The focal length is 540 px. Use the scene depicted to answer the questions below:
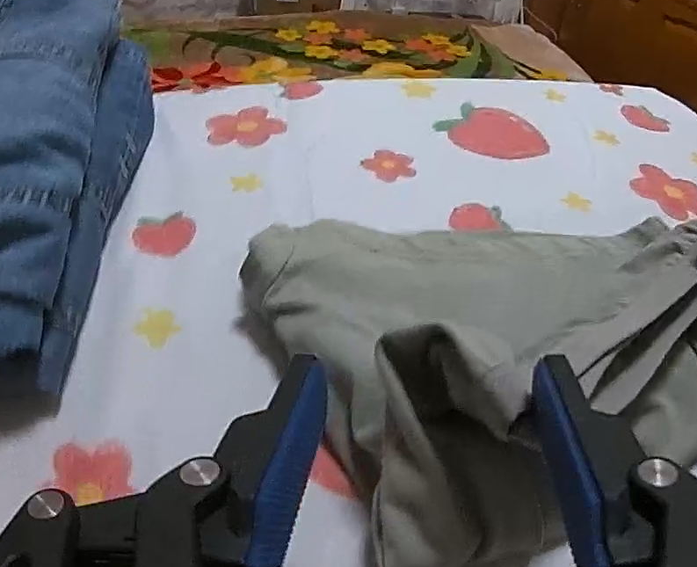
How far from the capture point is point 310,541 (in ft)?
0.525

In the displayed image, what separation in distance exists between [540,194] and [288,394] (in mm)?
244

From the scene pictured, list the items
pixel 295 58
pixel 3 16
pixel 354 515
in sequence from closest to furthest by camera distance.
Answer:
pixel 354 515
pixel 3 16
pixel 295 58

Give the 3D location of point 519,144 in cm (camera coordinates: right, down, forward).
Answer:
(11.4, -9.3, 34.4)

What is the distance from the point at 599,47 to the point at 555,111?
1.558 m

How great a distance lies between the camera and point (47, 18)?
0.225m

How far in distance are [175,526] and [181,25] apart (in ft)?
4.224

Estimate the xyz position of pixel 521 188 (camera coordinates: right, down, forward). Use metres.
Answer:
(0.102, -0.056, 0.307)

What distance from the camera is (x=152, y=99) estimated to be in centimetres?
32.5

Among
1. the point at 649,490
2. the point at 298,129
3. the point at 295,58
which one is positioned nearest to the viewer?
the point at 649,490

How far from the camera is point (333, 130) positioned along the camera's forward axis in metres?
0.340

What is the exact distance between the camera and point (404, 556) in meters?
0.131

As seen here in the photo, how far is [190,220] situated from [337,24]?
1.132 m

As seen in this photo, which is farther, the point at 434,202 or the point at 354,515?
the point at 434,202

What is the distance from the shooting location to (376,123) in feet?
1.152

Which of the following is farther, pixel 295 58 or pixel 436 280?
pixel 295 58

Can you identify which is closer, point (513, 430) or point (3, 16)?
point (513, 430)

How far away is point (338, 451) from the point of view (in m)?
0.179

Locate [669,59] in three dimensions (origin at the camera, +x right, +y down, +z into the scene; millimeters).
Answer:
(959, -676, 1336)

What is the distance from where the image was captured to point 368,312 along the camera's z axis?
0.197 meters

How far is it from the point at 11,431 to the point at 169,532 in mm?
149

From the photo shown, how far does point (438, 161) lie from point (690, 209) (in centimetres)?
17.4

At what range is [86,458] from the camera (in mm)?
172
